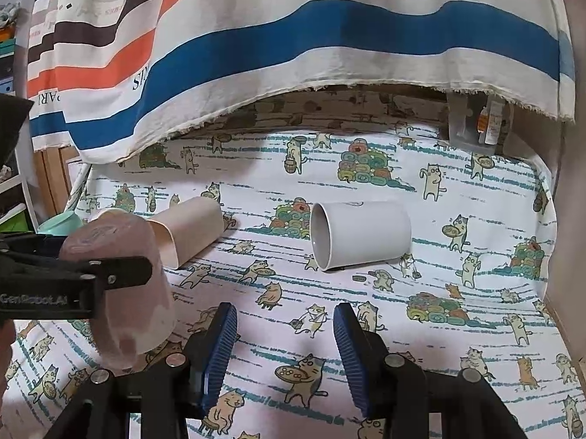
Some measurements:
- Putting the beige square cup at x=185, y=228 into the spot the white cup at x=349, y=234 currently occupies means moving it which way in the image, right or left?
- Right
- To get the beige square cup at x=185, y=228 sliding toward the white cup at x=349, y=234, which side of it do I hit, left or right, camera view?
- Left
